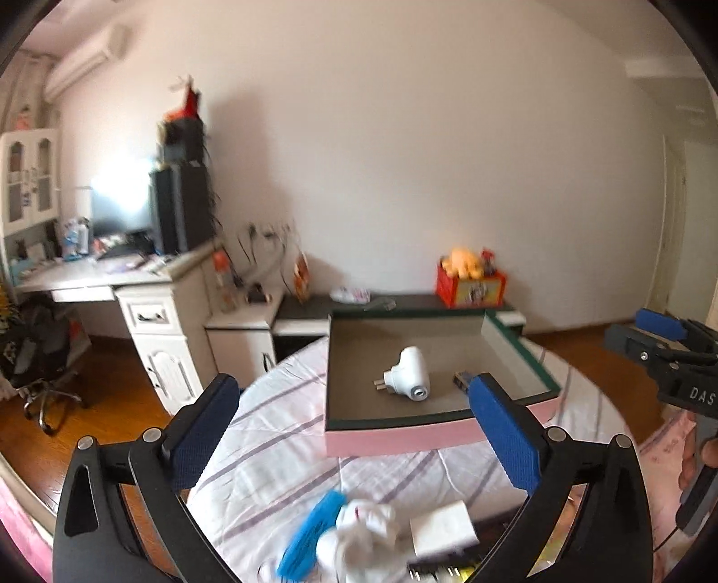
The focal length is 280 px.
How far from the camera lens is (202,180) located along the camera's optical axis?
1032 millimetres

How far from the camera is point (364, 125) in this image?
3.756ft

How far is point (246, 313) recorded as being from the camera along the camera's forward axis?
1125 millimetres

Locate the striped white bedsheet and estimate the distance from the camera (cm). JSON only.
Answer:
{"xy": [286, 431], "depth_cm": 28.1}

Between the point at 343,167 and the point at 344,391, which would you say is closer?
the point at 344,391

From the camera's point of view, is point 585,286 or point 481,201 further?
point 585,286

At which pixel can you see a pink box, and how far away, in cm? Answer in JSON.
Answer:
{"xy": [403, 435], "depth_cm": 25.1}

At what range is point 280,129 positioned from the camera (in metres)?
1.111

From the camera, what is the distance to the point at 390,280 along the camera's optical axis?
1439mm

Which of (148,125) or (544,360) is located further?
(148,125)

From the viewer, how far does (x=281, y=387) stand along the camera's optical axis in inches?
13.82

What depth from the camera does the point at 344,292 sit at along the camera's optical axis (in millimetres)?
1388

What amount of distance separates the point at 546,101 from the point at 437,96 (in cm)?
78.7

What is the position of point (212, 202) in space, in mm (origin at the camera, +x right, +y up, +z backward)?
(-727, 446, -1197)

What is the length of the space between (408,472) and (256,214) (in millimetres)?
1277

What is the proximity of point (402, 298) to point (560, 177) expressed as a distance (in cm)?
128.9

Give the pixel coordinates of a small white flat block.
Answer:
[442, 529]

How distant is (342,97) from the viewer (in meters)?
1.083

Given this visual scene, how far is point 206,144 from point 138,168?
37.1 cm

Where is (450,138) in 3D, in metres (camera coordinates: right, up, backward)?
(0.462, 0.769, -1.195)
